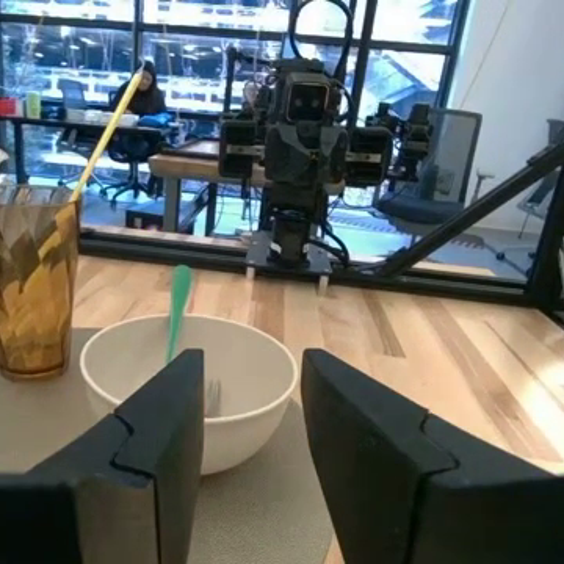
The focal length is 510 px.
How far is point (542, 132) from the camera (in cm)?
386.4
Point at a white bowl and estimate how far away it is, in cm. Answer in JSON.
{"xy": [249, 362], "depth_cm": 40.5}
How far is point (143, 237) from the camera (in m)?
0.855
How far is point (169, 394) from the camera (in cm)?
8.2
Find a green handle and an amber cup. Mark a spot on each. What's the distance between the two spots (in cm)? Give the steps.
Green handle: at (180, 274), depth ≈ 44.1 cm
Amber cup: at (27, 216), depth ≈ 38.9 cm
Difference across the image ≈ 12.3 cm
Depth difference = 44.1 − 38.9 = 5.2 cm
Distance = √(difference across the image² + depth difference²) = √(12.3² + 5.2²) = 13.4 cm
